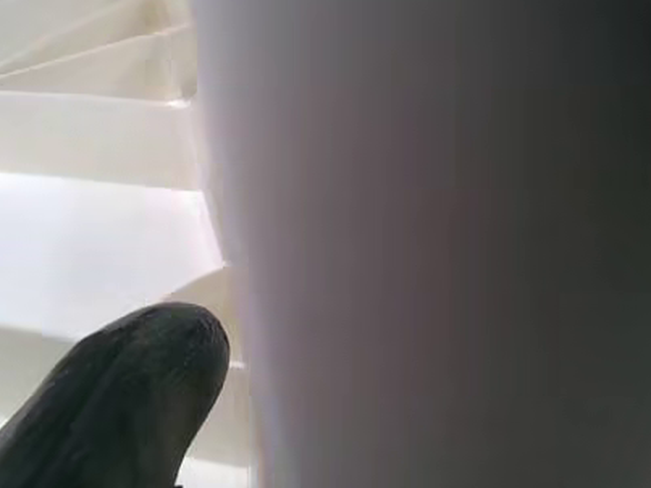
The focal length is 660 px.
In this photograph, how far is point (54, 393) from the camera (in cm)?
6.9

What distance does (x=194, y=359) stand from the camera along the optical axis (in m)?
0.09

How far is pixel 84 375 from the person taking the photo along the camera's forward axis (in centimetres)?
7.1

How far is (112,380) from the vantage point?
0.07m

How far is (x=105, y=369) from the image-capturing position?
0.240 ft

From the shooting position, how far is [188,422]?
85 mm
